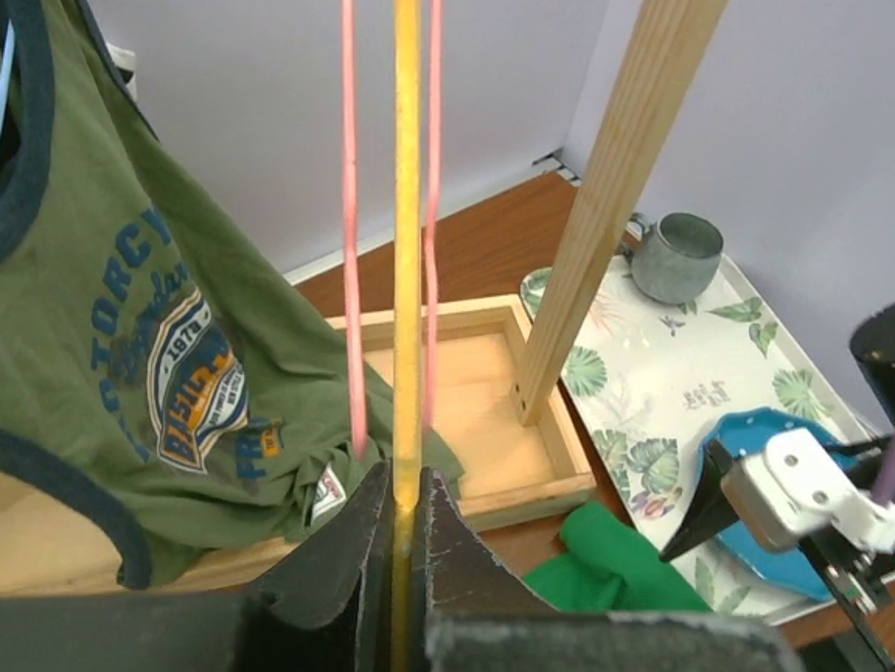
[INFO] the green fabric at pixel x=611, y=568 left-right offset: 15.3cm right
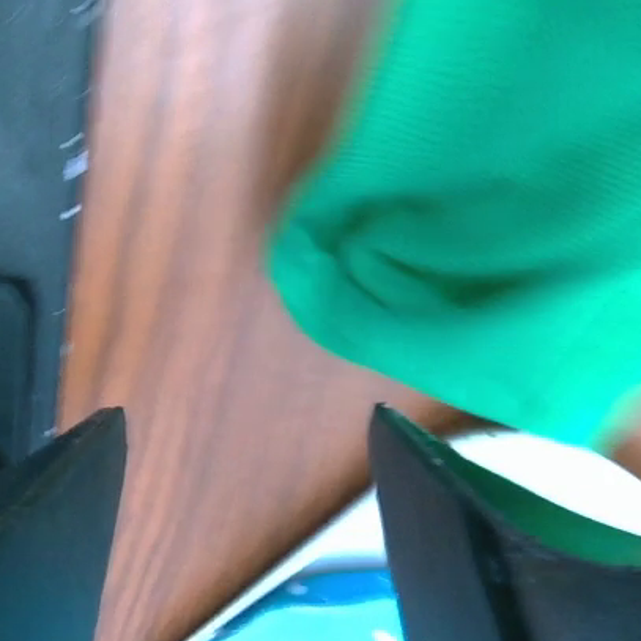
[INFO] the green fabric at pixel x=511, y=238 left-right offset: 7.4cm right
